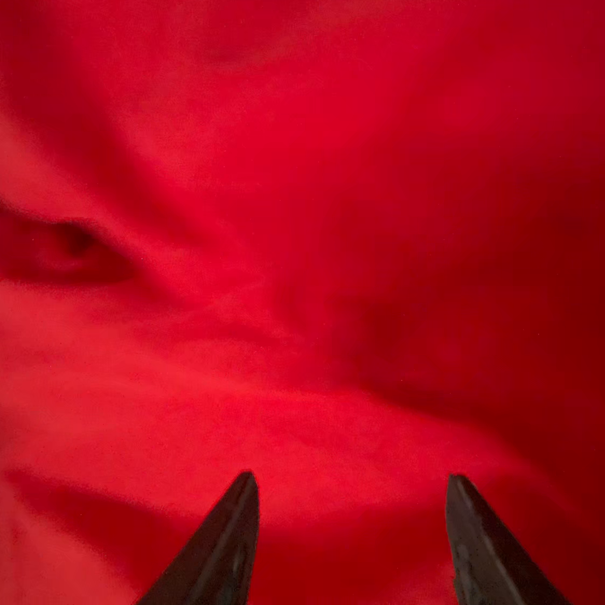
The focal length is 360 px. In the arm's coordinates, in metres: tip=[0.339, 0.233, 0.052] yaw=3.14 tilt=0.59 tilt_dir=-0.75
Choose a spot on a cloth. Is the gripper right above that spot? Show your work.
Cloth: pixel (362, 182)
Spot straight below the gripper: (393, 434)
Offset right in the picture ≈ -0.007 m
Offset up in the picture ≈ 0.079 m
Picture right, in the arm's axes = (cos(yaw), sin(yaw)) = (cos(3.14), sin(3.14)) = (-1.000, 0.002)
Picture up, in the arm's axes = (-sin(yaw), cos(yaw)) = (-0.002, -1.000)
Move = offset right × picture right + offset up × picture up = -0.007 × (-1.000, 0.002) + 0.079 × (-0.002, -1.000) = (0.007, -0.079) m
Target = tip + move = (0.339, 0.233) + (0.007, -0.079) = (0.346, 0.154) m
Distance to move = √(0.007² + (-0.079)²) = 0.079 m
Lined up (within 0.02 m)? 0.079 ≥ 0.02, so no
